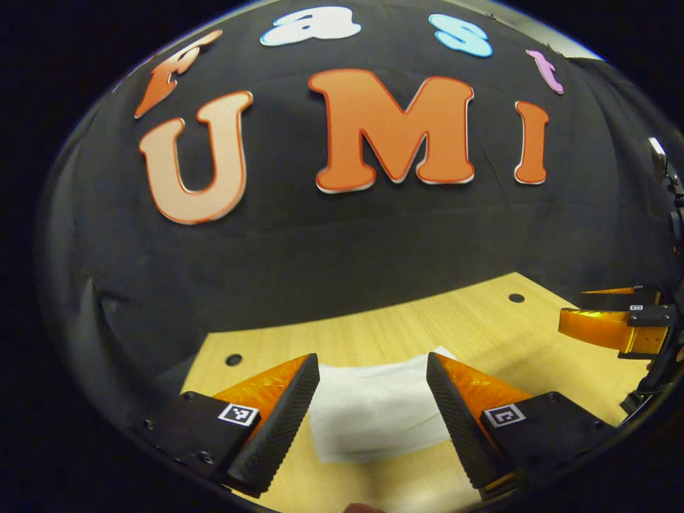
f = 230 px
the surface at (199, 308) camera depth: 20.5 inches
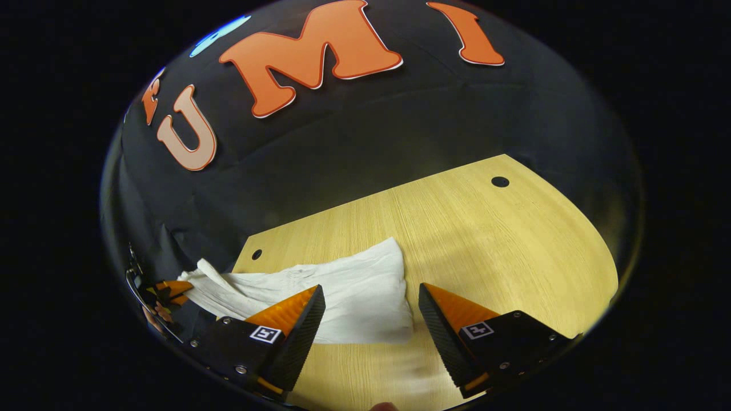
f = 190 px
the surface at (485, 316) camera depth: 3.0 inches
